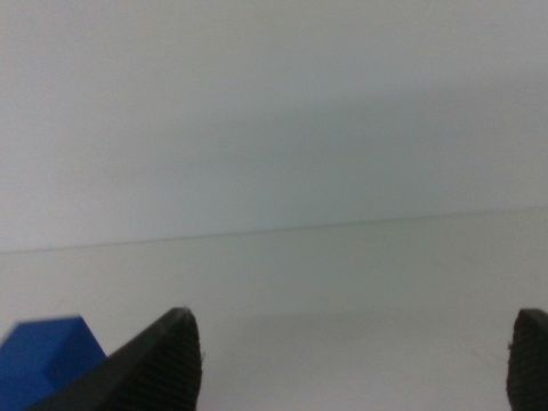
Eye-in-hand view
I need to point straight at the blue cube at column 50, row 349. How much left/right, how much up/down?
[1] right: 186 millimeters / up: 132 millimeters
[2] left: 186 millimeters / down: 132 millimeters
[3] left: 186 millimeters / up: 132 millimeters
[4] right: 186 millimeters / down: 132 millimeters
Answer: [2]
Robot, how far forward along the gripper's axis is the blue cube at column 50, row 349 from your fingertips?
[1] 398 millimeters
[2] 182 millimeters
Answer: [2]
